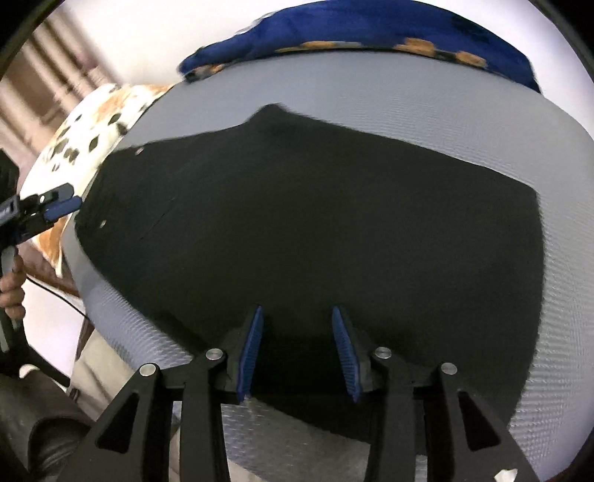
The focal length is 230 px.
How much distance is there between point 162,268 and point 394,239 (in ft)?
0.59

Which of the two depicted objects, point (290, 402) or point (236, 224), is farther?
point (236, 224)

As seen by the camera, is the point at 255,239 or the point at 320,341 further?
the point at 255,239

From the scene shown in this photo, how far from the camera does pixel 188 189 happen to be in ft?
0.68

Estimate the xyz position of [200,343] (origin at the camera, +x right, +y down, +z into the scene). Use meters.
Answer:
(-0.063, 0.061, 0.139)

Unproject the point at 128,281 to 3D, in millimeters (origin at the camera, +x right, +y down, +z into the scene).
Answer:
(-161, 27, 181)

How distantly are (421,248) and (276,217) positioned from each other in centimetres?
10.1

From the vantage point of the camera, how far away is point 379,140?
6.90 inches

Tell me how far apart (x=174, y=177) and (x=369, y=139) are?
0.675 feet

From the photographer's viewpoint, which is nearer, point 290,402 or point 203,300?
point 290,402

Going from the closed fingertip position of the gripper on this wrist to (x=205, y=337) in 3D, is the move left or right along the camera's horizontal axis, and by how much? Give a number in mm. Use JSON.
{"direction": "left", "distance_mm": 60}

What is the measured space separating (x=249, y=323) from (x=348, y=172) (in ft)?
0.43

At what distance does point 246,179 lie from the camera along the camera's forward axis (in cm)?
18.7

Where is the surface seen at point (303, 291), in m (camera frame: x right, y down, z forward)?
(0.006, 0.022, 0.136)

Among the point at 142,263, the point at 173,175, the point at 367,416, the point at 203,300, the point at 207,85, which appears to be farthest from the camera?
the point at 207,85

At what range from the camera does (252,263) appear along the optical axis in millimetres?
152

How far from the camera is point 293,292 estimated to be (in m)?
0.14

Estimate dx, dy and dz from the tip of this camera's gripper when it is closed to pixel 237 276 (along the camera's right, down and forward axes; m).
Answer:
(-0.039, -0.022, 0.022)

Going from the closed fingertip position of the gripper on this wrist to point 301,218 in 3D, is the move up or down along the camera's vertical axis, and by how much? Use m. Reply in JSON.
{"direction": "up", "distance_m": 0.061}

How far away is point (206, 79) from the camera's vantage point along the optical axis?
40.5 centimetres

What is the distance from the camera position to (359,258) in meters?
0.14

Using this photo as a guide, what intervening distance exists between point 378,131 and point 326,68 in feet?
0.63

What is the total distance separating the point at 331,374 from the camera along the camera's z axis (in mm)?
114

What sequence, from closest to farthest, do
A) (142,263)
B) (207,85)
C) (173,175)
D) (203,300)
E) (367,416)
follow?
(367,416), (203,300), (142,263), (173,175), (207,85)

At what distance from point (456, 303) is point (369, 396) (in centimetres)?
8.2

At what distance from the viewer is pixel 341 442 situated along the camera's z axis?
96 millimetres

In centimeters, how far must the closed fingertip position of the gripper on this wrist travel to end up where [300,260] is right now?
3.6
